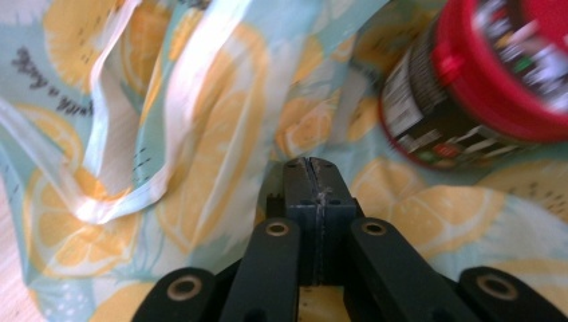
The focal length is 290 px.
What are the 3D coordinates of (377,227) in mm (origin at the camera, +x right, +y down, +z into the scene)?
(23, 16, 72)

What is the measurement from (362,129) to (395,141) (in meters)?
0.018

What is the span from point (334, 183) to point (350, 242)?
23 mm

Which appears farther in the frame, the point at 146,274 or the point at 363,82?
the point at 363,82

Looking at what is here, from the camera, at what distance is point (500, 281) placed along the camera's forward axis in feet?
0.184

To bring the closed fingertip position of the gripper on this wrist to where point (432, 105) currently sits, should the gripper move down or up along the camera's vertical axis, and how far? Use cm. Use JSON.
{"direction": "up", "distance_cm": 2.9}

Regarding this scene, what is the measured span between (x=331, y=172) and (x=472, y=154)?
0.211ft

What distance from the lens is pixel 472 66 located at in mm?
90

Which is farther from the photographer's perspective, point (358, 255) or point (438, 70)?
point (438, 70)

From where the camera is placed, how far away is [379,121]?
0.487ft

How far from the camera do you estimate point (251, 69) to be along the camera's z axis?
9.8 cm

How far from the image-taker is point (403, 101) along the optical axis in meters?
0.127

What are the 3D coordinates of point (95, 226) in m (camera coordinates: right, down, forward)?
(-0.075, 0.026, 0.116)

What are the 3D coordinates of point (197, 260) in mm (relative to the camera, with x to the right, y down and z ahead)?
(-24, 28, 82)

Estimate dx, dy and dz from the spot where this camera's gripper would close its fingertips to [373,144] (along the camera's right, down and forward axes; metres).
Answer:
(0.035, -0.016, 0.034)

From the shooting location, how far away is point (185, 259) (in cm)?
8.3

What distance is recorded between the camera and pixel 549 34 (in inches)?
3.22

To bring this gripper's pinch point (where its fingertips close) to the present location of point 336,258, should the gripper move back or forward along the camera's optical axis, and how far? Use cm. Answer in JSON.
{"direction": "back", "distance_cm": 3.4}

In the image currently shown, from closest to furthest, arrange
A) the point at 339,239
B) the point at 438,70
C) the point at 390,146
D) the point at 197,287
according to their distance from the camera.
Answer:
the point at 197,287
the point at 339,239
the point at 438,70
the point at 390,146

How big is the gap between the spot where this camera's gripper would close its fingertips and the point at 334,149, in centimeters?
3.8

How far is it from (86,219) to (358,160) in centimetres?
12.1

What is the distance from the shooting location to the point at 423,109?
4.57 inches

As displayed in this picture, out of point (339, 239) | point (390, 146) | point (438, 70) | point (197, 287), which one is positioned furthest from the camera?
point (390, 146)

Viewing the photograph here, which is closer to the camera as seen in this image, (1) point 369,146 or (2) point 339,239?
(2) point 339,239

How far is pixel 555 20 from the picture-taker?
3.23 inches

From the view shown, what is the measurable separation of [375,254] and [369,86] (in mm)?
114

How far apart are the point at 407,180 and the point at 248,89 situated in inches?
3.55
